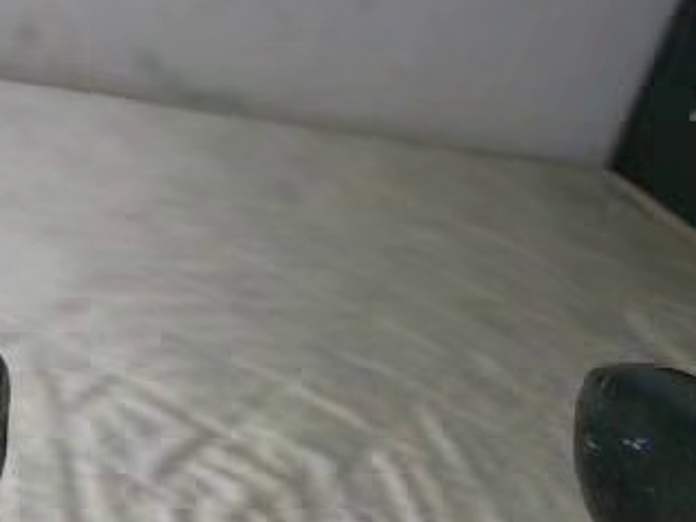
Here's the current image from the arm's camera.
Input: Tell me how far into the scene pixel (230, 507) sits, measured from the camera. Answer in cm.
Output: around 60.4 cm
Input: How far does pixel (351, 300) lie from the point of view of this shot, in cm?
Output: around 94.1 cm
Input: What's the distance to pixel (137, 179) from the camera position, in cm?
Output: around 106.4 cm
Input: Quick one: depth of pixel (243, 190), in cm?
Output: around 112.6 cm
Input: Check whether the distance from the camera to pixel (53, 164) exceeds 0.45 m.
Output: yes
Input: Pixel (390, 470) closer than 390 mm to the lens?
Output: no
